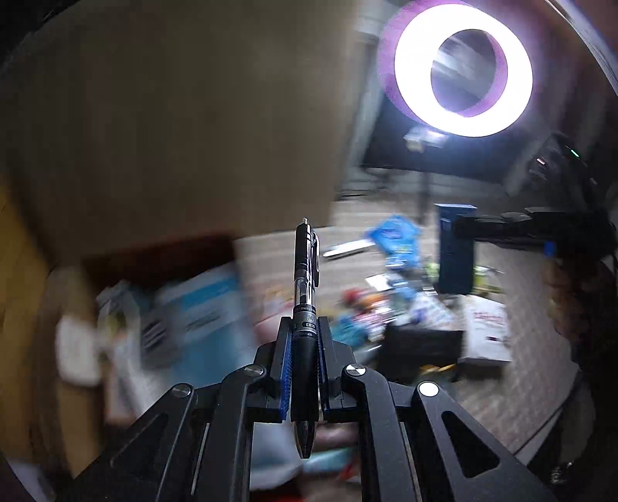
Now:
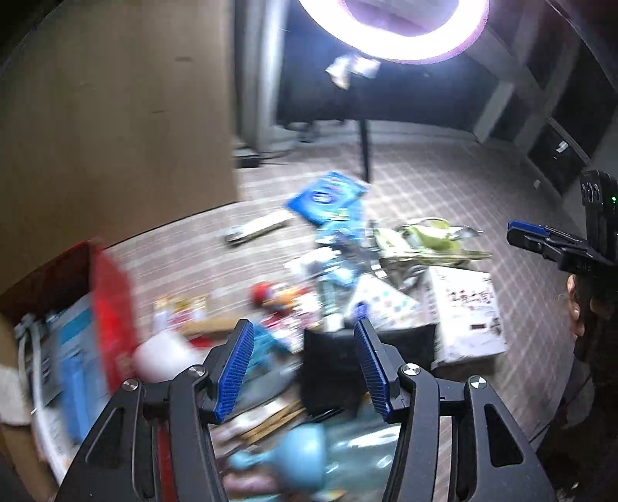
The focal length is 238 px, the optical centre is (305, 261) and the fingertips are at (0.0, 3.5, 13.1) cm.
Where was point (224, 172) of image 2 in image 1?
[328, 202]
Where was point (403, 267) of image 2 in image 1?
[444, 291]
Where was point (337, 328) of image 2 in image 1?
[404, 324]
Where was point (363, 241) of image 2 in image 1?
[418, 270]
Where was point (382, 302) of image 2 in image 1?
[430, 312]
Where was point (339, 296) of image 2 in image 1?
[403, 305]
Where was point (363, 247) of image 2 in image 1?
[418, 274]
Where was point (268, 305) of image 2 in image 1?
[356, 305]
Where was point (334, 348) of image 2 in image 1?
[401, 337]
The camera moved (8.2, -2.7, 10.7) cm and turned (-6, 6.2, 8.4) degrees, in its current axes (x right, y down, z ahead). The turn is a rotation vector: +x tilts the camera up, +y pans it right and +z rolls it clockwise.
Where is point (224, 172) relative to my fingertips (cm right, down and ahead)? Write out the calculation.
Same point in image 1: (328, 202)
Lens distortion: too large to triangulate
Depth ≈ 27.7 cm
Right of the camera ≈ -10.5 cm
Down from the camera ≈ -11.4 cm
Offset = (right, down, depth) - fingertips = (-10.5, -11.4, 27.7) - (0.0, 3.5, 13.1) = (-10.5, -14.9, 14.6) cm
Between the fingers? no
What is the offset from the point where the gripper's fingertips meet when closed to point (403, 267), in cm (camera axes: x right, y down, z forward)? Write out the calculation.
Same point in image 1: (444, 291)
Lens distortion: too large to triangulate
Depth ≈ 27.1 cm
Right of the camera ≈ 11.9 cm
Down from the camera ≈ 0.7 cm
Offset = (right, down, depth) - fingertips = (11.9, 0.7, 27.1) - (0.0, 3.5, 13.1) = (11.9, -2.8, 14.0) cm
Between the fingers? no
